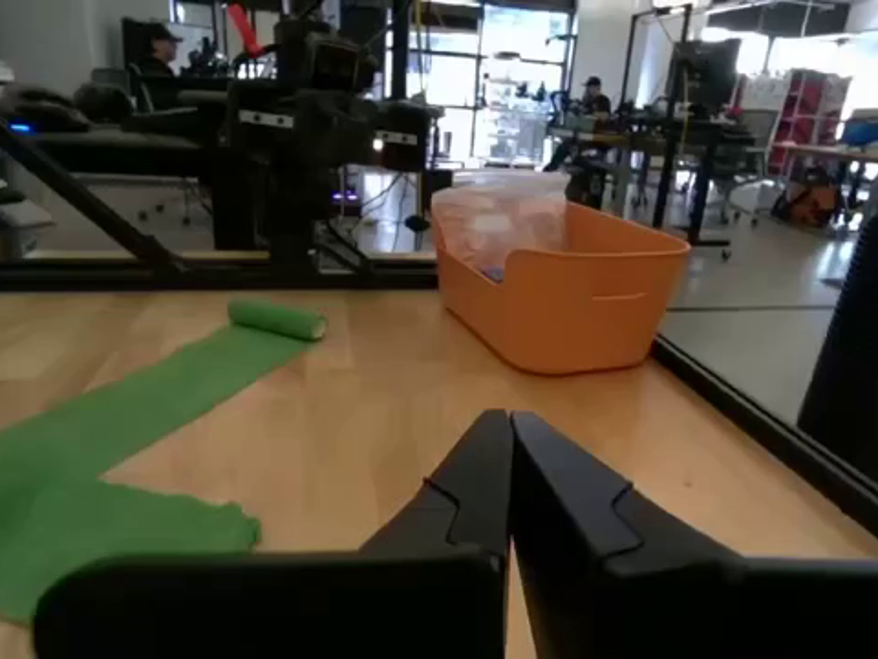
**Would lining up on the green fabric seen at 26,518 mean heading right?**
No.

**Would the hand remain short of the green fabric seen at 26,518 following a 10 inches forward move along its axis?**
No.

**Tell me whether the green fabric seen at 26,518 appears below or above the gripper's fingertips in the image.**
Below.

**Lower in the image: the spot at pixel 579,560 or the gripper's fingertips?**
The spot at pixel 579,560.

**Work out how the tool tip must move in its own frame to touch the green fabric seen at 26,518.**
Left: 9.8 inches, down: 6.2 inches, forward: 6.9 inches.

